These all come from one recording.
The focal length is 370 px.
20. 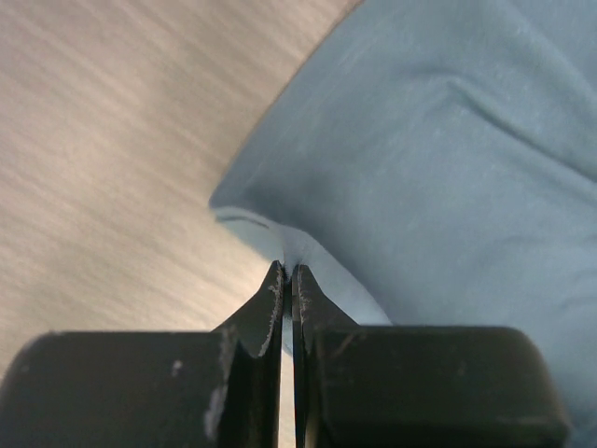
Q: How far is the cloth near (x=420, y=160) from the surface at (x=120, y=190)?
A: roughly 18.8 cm
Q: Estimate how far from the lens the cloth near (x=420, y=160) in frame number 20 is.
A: roughly 23.6 cm
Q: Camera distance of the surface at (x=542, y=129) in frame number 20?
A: roughly 24.2 cm
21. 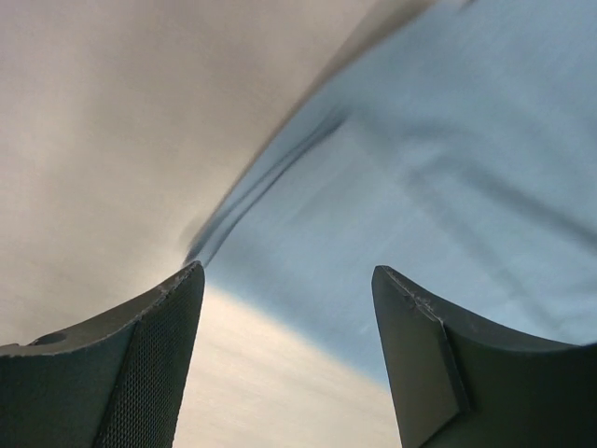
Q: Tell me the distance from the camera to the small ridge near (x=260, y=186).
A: roughly 20.4 cm
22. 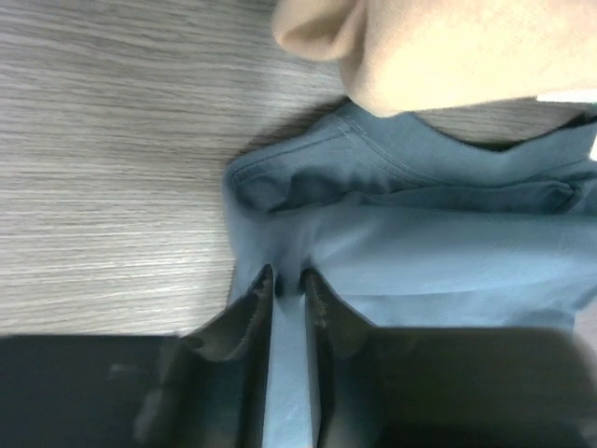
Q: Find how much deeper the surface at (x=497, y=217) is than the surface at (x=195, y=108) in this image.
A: roughly 4.2 cm
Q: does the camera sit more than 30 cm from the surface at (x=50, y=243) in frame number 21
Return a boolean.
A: false
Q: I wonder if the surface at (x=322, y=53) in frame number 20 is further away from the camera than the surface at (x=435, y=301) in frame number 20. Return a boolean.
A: false
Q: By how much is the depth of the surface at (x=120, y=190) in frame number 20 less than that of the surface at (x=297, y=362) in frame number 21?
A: 4.1 cm
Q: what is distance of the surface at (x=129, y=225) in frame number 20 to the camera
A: roughly 22.6 cm
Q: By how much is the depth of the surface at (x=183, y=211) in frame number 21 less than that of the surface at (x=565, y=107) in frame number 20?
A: 3.6 cm
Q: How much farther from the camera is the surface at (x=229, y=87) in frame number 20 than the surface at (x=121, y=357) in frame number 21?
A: 13.4 cm
